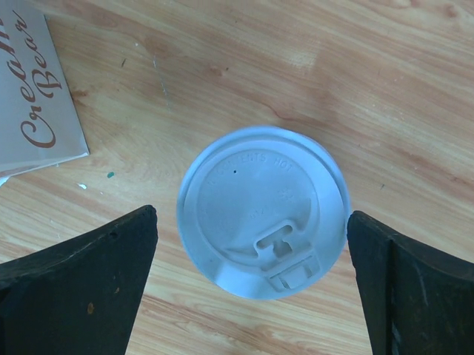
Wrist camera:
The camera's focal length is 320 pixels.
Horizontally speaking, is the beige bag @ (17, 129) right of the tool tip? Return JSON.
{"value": false}
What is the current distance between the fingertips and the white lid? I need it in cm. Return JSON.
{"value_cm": 0.9}
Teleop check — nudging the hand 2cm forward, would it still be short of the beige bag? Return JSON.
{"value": true}
